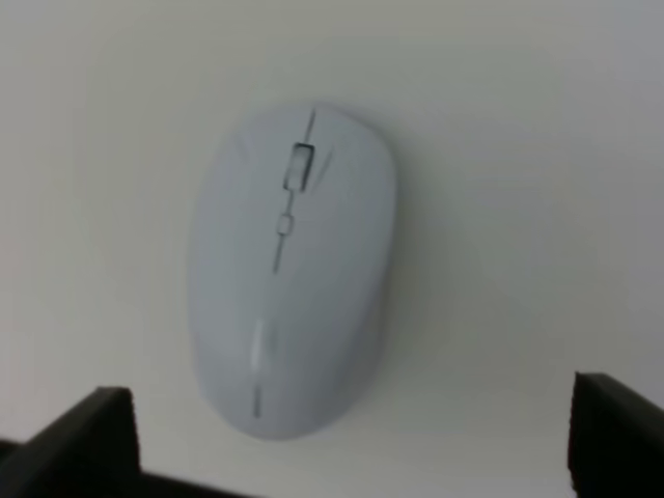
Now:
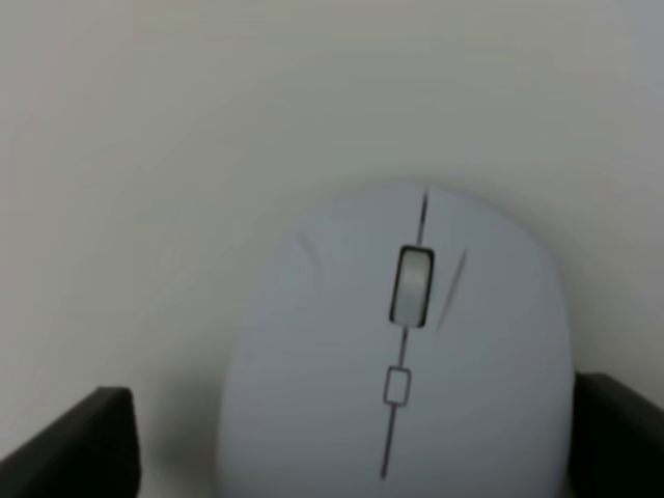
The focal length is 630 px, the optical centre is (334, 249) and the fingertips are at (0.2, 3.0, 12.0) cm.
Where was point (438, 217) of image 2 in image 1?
[320, 126]
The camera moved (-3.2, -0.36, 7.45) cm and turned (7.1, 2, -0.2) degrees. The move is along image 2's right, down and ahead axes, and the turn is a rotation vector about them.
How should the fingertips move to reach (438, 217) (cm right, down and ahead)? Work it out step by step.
In image 1: (320, 126)
Lens distortion: small
Without the rotation = (320, 126) rotated by (-7.1, -2, 0.2) degrees = (299, 205)
Parallax in x = 299 - 438 = -139 px
Pixels from centre = 299 - 334 = -35 px
Depth = (focal length × move right - pixels from centre × move ahead) / parallax = (630 × (-3.2) - (-35) × 7.45) / (-139) = (-2016 - (-260.75)) / (-139) = -1755.25 / (-139) = 12.6 cm
Right of the camera = (x - centre x) × depth / focal length = (438 - 334) × 12.6 / 630 = 2.1 cm
Down from the camera = (y - centre y) × depth / focal length = (217 - 249) × 12.6 / 630 = -0.6 cm
Offset = (right, down, depth) - fingertips = (2.1, -0.6, 12.6) - (0.2, 3.0, 12.0) = (1.9, -3.6, 0.6) cm
Between the fingers? no
